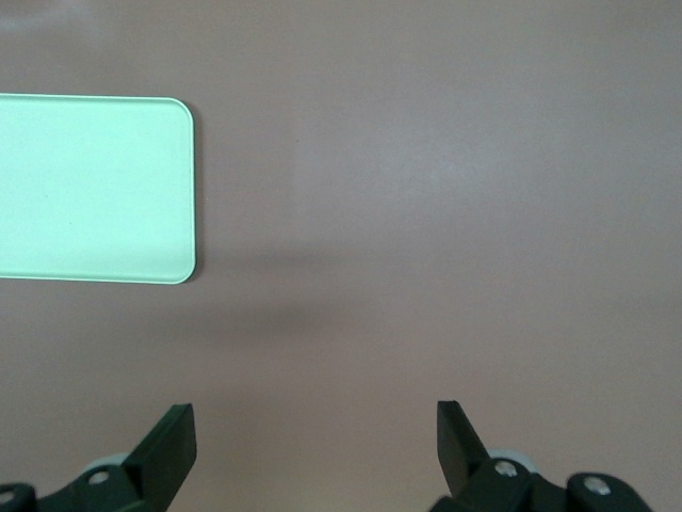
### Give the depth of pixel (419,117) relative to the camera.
About 0.577 meters.

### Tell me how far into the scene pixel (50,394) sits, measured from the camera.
Depth: 0.649 meters.

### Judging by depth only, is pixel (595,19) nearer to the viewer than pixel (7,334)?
Yes

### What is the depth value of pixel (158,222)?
That's 0.605 meters.

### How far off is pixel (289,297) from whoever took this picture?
It's about 0.617 meters away.

